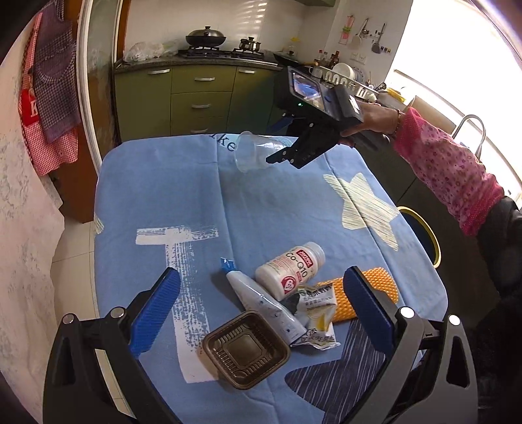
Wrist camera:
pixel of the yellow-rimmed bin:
column 427, row 235
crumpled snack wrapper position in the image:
column 316, row 313
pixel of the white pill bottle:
column 290, row 267
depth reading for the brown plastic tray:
17.0 cm.
